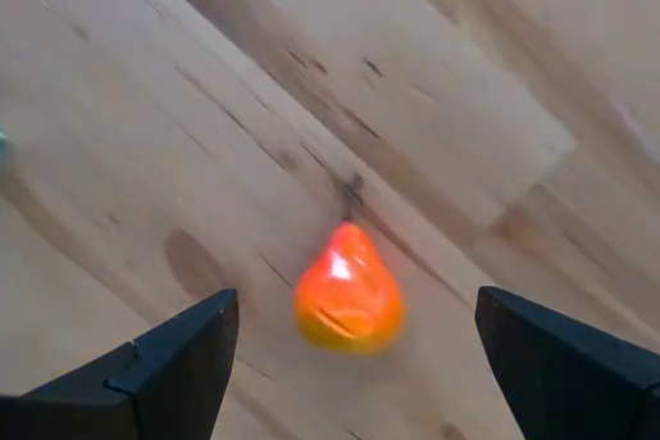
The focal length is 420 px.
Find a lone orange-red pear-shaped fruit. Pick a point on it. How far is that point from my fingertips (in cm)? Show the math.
Where the fingertips would meet: at (366, 301), depth: about 10.9 cm
Lone orange-red pear-shaped fruit: at (349, 289), depth: about 10.9 cm
Ahead = object depth - fingertip depth = 10.9 - 10.9 = 0.0 cm
Right of the fingertips: about -0.4 cm
Down from the fingertips: about -0.3 cm
Total distance = sqrt(ahead^2 + right^2 + down^2) = sqrt(0.0^2 + (-0.4)^2 + (-0.3)^2) = 0.5 cm
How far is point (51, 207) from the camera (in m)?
0.151
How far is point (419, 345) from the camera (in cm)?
13.3
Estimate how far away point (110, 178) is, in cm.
14.4
